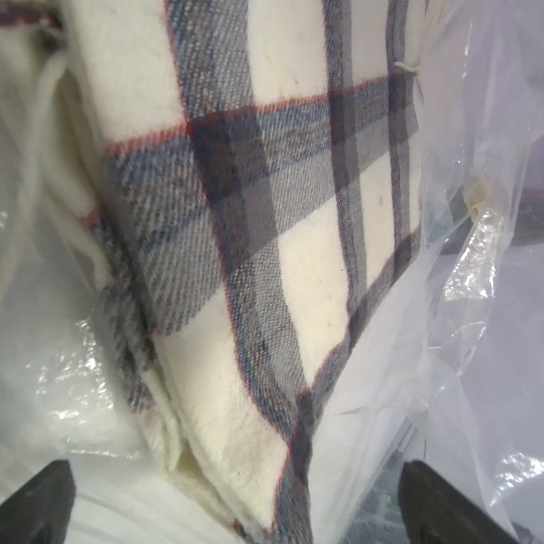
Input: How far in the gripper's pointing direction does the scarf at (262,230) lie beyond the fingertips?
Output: 8.8 centimeters
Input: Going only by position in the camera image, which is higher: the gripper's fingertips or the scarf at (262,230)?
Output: the scarf at (262,230)
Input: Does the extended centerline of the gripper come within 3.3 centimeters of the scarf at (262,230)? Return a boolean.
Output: false
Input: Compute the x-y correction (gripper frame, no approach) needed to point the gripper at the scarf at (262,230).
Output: 0.9 centimeters to the right / 4.2 centimeters up
